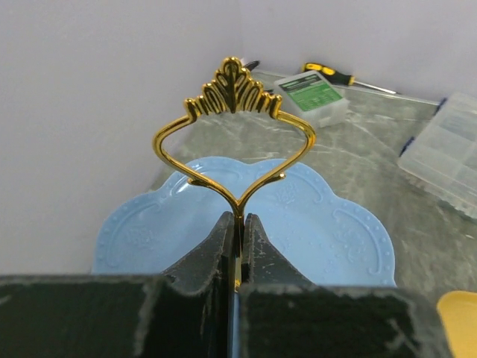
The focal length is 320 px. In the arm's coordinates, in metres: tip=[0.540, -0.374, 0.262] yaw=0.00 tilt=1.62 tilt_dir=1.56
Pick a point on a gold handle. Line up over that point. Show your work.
Gold handle: pixel (232, 91)
Spot straight below the gripper: (243, 218)
Offset right in the image ~ 0.002 m
Offset up in the image ~ 0.004 m
Image right, in the arm's axes = (cos(yaw), sin(yaw)) = (cos(0.00), sin(0.00)) = (1.000, 0.000)
Image up, in the arm's axes = (-sin(yaw), cos(yaw)) = (0.000, 1.000)
Move = offset right * image right + offset up * image up = 0.002 * (1.000, 0.000) + 0.004 * (0.000, 1.000) = (0.002, 0.004) m
Goal = tip + move = (0.540, -0.374) + (0.002, 0.004) = (0.542, -0.370) m
Length of the move = sqrt(0.002**2 + 0.004**2) = 0.004 m
Lined up already (within 0.02 m)? 0.004 < 0.02, so yes
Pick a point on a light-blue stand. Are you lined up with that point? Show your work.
Light-blue stand: pixel (329, 230)
Spot straight below the gripper: (243, 218)
Offset right in the image ~ 0.044 m
Offset up in the image ~ 0.012 m (as if seen from straight overhead; perspective puts the point's pixel below the landing spot)
Image right, in the arm's axes = (cos(yaw), sin(yaw)) = (cos(0.00), sin(0.00)) = (1.000, 0.000)
Image up, in the arm's axes = (-sin(yaw), cos(yaw)) = (0.000, 1.000)
Move = offset right * image right + offset up * image up = 0.044 * (1.000, 0.000) + 0.012 * (0.000, 1.000) = (0.044, 0.012) m
Goal = tip + move = (0.540, -0.374) + (0.044, 0.012) = (0.584, -0.362) m
Length of the move = sqrt(0.044**2 + 0.012**2) = 0.046 m
Lined up (within 0.02 m)? 0.046 >= 0.02, so no
